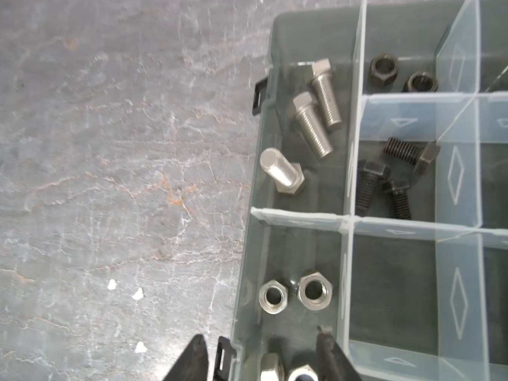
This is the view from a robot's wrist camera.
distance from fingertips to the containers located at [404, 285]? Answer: ~13.4 centimeters
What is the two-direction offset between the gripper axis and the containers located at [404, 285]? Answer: 10.4 centimeters to the right, 3.8 centimeters down
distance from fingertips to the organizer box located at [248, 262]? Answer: ~7.4 centimeters
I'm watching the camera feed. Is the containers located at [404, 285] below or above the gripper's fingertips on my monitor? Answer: above
